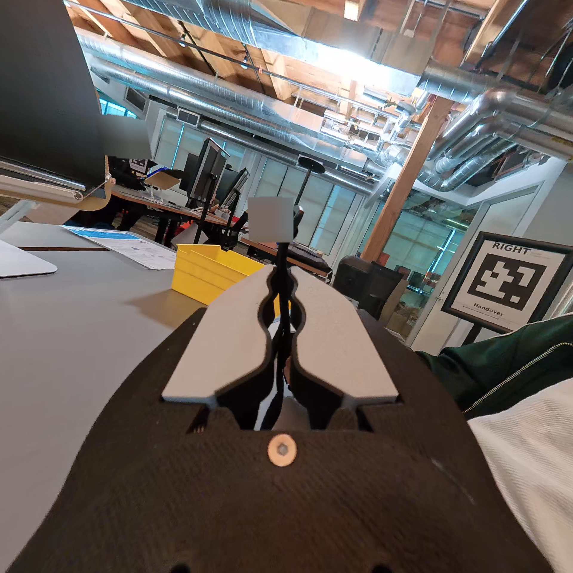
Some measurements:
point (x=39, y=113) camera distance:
33cm
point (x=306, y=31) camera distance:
219cm
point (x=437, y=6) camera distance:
227cm
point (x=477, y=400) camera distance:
36cm
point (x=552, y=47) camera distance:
220cm
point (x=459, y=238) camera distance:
489cm
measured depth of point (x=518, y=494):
21cm
